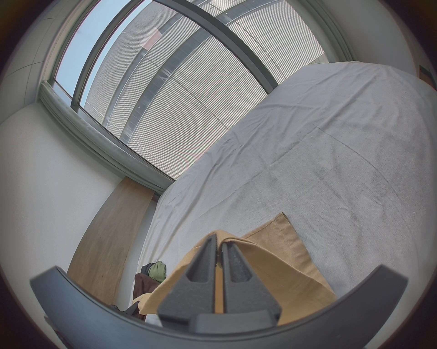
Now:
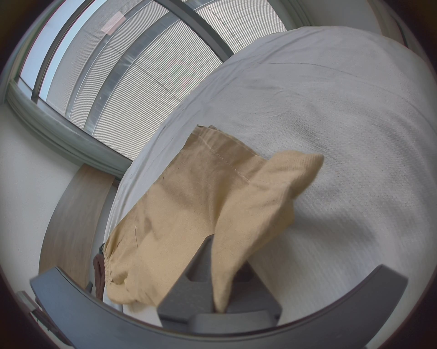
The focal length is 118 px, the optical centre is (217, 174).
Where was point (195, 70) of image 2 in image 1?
[239, 99]
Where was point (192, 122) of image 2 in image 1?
[255, 185]
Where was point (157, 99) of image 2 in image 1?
[202, 126]
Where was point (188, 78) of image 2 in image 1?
[232, 107]
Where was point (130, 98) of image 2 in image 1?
[175, 123]
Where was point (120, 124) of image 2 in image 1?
[164, 146]
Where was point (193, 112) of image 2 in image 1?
[253, 169]
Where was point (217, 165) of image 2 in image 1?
[294, 267]
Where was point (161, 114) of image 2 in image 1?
[205, 140]
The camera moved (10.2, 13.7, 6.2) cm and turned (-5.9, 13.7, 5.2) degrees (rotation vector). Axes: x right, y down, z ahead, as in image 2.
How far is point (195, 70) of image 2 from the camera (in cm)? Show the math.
In image 1: (239, 99)
Lens distortion: too large to triangulate
Depth: about 79.8 cm
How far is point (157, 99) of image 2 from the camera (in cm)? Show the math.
In image 1: (202, 126)
Lens distortion: too large to triangulate
Depth: about 85.9 cm
